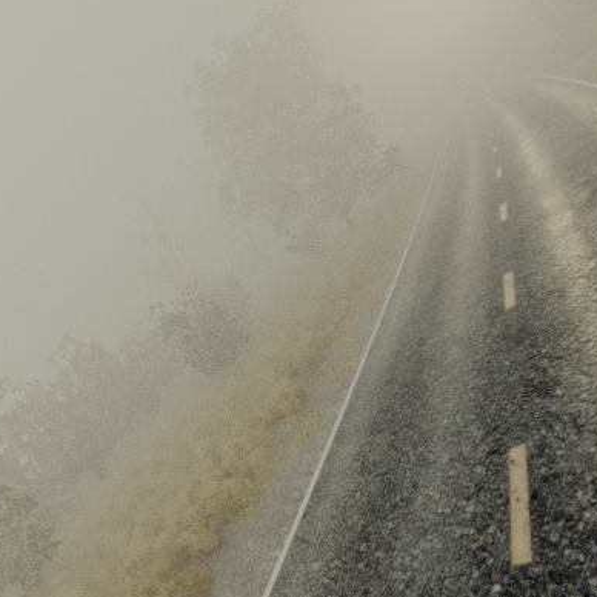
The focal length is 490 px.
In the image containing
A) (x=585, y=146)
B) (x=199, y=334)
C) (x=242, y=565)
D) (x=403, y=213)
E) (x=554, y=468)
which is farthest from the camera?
(x=403, y=213)

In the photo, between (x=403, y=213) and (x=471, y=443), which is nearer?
(x=471, y=443)

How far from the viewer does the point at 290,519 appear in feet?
25.4

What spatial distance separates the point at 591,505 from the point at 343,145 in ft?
95.3

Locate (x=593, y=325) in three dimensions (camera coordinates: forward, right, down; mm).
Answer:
(6276, 3609, 381)

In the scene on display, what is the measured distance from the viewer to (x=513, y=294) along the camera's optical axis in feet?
28.2

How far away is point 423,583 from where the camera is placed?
445cm

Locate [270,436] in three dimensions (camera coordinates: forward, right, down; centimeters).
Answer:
(1178, -72, 344)

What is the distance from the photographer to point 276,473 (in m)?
9.85

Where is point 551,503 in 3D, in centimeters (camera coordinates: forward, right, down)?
(431, 225, 185)

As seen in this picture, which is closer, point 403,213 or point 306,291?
point 306,291

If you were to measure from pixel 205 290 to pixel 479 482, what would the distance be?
91.9 ft

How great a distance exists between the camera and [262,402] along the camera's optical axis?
1478 centimetres

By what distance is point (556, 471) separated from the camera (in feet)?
15.1

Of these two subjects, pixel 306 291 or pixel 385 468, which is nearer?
pixel 385 468

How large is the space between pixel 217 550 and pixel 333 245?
28949 mm

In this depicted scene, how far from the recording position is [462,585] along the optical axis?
415 cm

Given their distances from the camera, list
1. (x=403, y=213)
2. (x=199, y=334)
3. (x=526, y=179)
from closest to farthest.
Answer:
(x=526, y=179), (x=199, y=334), (x=403, y=213)

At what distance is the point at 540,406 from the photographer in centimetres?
557

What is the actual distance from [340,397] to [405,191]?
2303 centimetres

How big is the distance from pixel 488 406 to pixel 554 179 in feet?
27.5
